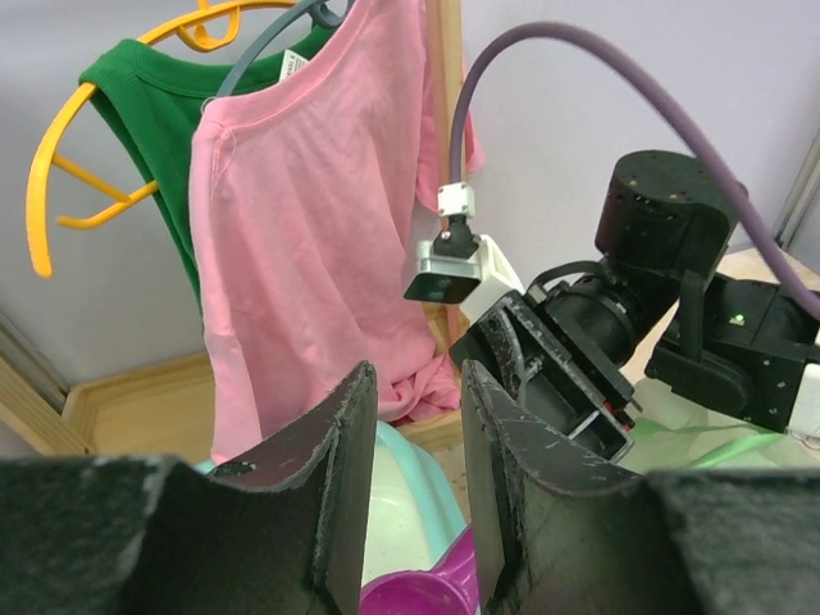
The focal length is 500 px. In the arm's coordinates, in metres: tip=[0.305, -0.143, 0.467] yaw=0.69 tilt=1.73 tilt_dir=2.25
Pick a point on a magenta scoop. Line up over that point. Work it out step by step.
Magenta scoop: at (445, 590)
Spot straight below the gripper: (446, 561)
Gap right in the image ≈ 0.000 m
Gap up in the image ≈ -0.014 m
Image right, in the arm's axes = (cos(yaw), sin(yaw)) = (cos(0.69), sin(0.69)) = (0.771, 0.637)
Image up, in the arm's axes = (-sin(yaw), cos(yaw)) = (-0.637, 0.771)
Move = gap right × image right + gap up × image up = 0.000 × (0.771, 0.637) + (-0.014) × (-0.637, 0.771) = (0.009, -0.011) m
New position = tip + move = (0.305, -0.143) + (0.009, -0.011) = (0.314, -0.154) m
Length of the move = √(0.009² + (-0.011)²) = 0.014 m
Lined up already (within 0.02 m)? 0.014 < 0.02, so yes
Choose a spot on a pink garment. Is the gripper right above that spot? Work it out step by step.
Pink garment: at (311, 167)
Spot straight below the gripper: (446, 561)
Gap right in the image ≈ -0.091 m
Gap up in the image ≈ 0.264 m
Image right, in the arm's axes = (cos(yaw), sin(yaw)) = (cos(0.69), sin(0.69)) = (0.771, 0.637)
Image up, in the arm's axes = (-sin(yaw), cos(yaw)) = (-0.637, 0.771)
Move = gap right × image right + gap up × image up = -0.091 × (0.771, 0.637) + 0.264 × (-0.637, 0.771) = (-0.238, 0.146) m
New position = tip + move = (0.305, -0.143) + (-0.238, 0.146) = (0.067, 0.003) m
Length of the move = √((-0.238)² + 0.146²) = 0.279 m
Lined up (within 0.02 m)? 0.279 ≥ 0.02, so no
